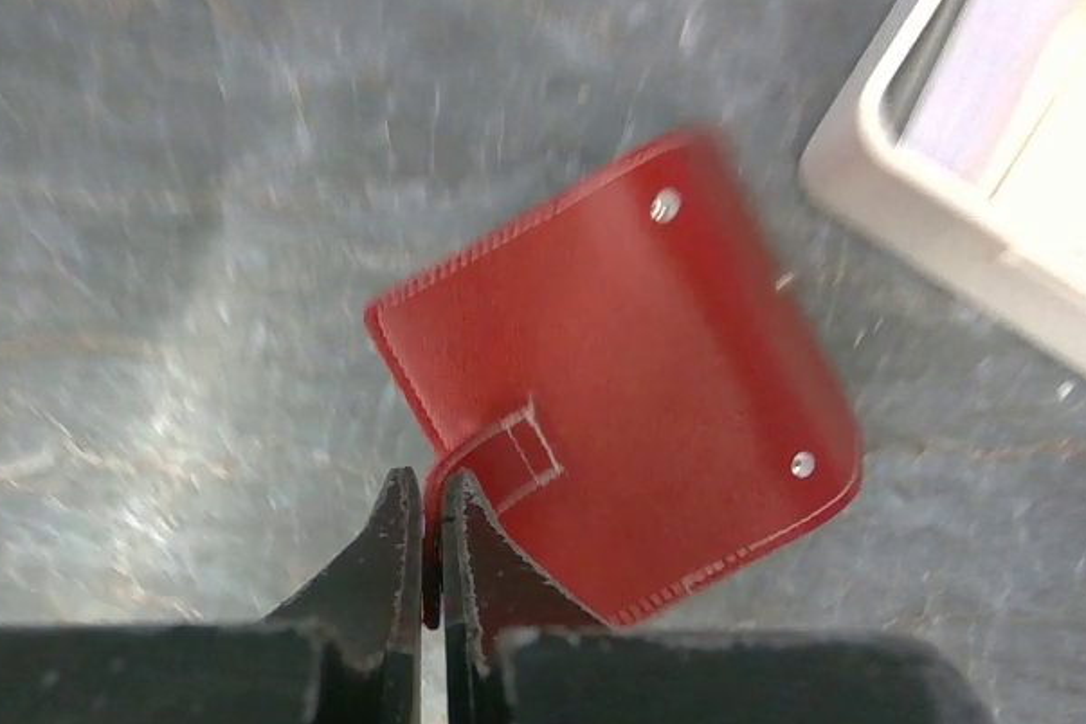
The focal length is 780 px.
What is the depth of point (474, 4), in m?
0.25
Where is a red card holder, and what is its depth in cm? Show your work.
Pixel: (609, 368)
Edge pixels: (522, 216), (707, 585)
Apparent span = sqrt((707 - 522)^2 + (585 - 216)^2) = 413 px
True span: about 10.1 cm
Depth = focal length * true span / apparent span = 780 * 10.1 / 413 = 19.1 cm
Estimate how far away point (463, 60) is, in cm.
25.3
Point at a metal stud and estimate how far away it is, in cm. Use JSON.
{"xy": [669, 200], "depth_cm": 18.8}
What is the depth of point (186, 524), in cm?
26.0
